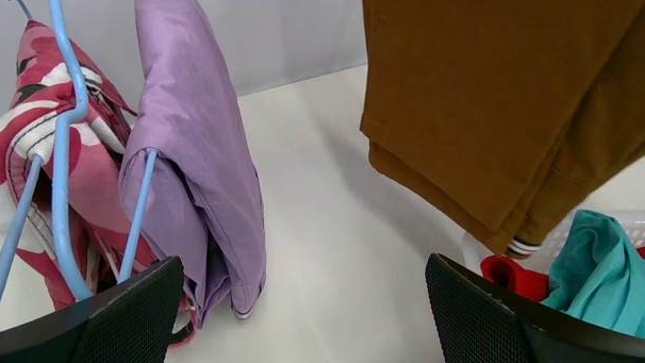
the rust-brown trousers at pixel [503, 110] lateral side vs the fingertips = Right.
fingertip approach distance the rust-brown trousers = 173 mm.
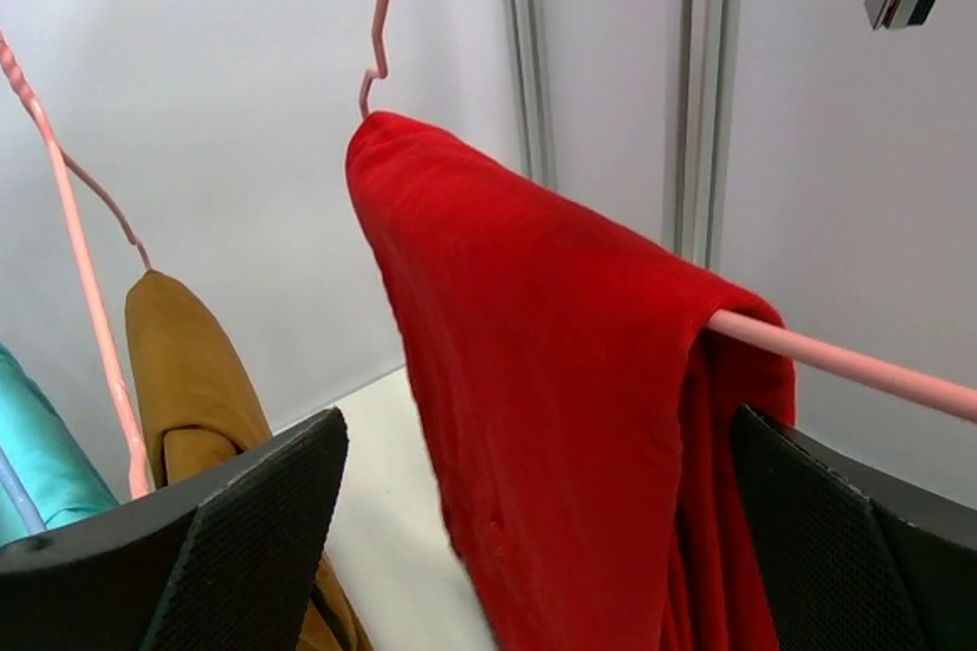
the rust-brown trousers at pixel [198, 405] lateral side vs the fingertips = Left.
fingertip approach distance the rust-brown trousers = 90 mm.
